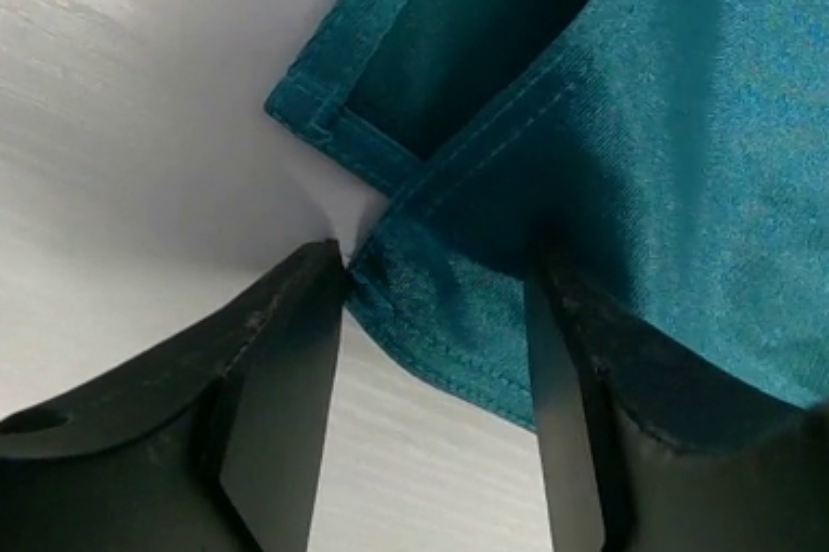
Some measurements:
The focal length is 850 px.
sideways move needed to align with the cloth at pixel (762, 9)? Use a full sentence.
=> The left/right gap between the gripper fingers and the cloth at pixel (762, 9) measures 0.055 meters right.
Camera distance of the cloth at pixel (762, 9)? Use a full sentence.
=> The cloth at pixel (762, 9) is at a depth of 0.138 meters.
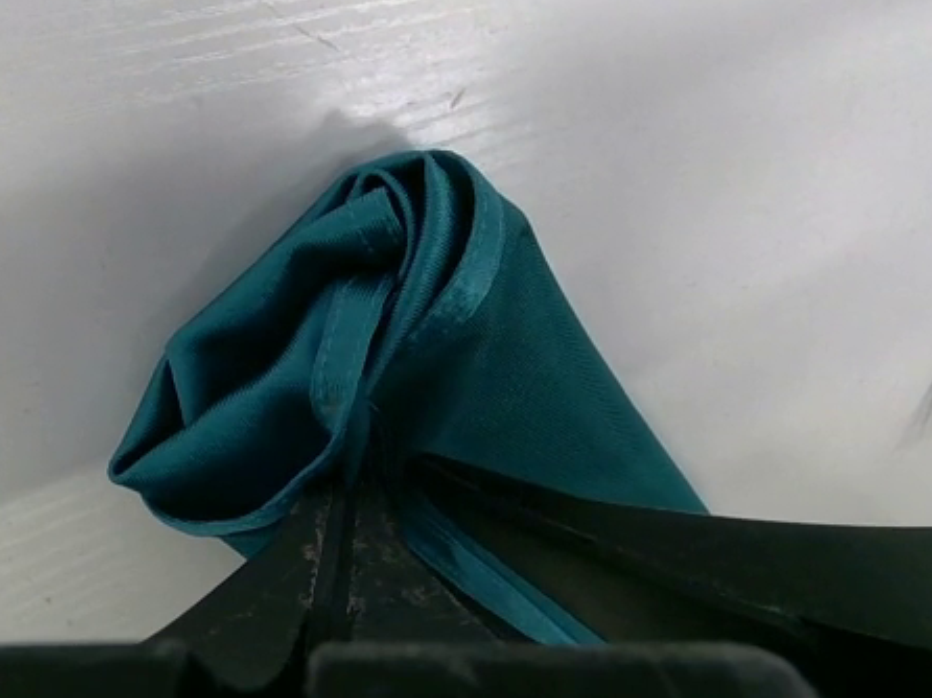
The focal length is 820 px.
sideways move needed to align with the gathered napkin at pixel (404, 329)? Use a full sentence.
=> The left/right gap between the gripper fingers and the gathered napkin at pixel (404, 329) measures 0.010 meters right.
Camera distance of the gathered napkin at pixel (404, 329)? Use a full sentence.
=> The gathered napkin at pixel (404, 329) is at a depth of 0.135 meters.
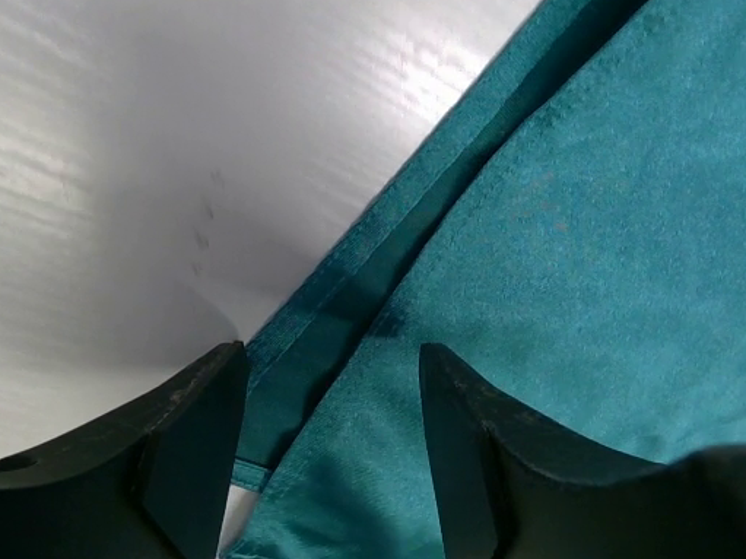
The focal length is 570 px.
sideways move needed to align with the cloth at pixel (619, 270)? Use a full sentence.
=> The left/right gap between the gripper fingers and the cloth at pixel (619, 270) measures 0.085 meters right.
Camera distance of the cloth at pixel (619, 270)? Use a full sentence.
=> The cloth at pixel (619, 270) is at a depth of 0.169 meters.
